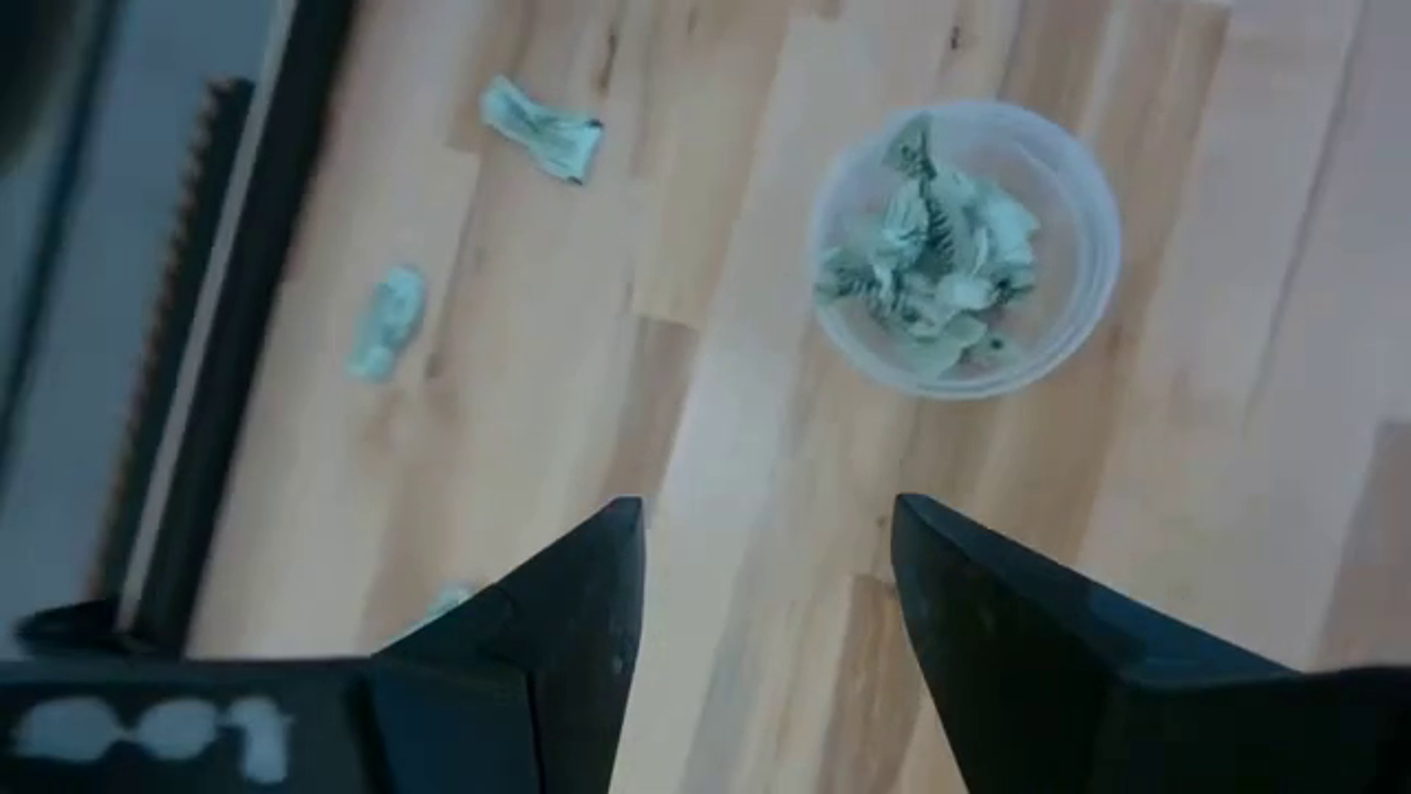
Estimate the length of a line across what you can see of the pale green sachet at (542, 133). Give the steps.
Actual size: about 5.9 cm
Edges: (482, 105), (592, 156)
Size in the image = sqrt((592 - 482)^2 + (156 - 105)^2) = 121 px
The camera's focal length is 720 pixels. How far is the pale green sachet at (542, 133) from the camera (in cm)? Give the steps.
Distance = focal length * actual size / size in the image = 720 * 5.9 / 121 = 35.1 cm
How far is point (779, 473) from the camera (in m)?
0.311
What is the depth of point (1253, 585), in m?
0.272
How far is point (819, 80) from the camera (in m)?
0.316
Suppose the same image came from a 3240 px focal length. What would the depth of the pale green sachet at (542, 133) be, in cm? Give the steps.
Distance = focal length * actual size / size in the image = 3240 * 5.9 / 121 = 158.0 cm
